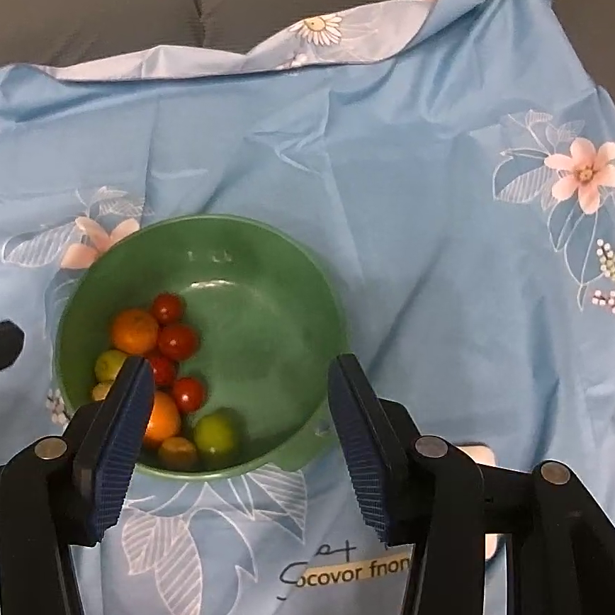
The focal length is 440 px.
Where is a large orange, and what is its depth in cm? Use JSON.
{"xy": [134, 330], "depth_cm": 33.7}
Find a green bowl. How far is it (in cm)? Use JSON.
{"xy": [261, 305], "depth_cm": 37.0}
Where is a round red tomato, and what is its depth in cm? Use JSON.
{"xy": [178, 340], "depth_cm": 33.9}
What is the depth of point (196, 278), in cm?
37.8
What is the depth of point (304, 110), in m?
0.497
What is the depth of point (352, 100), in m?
0.518
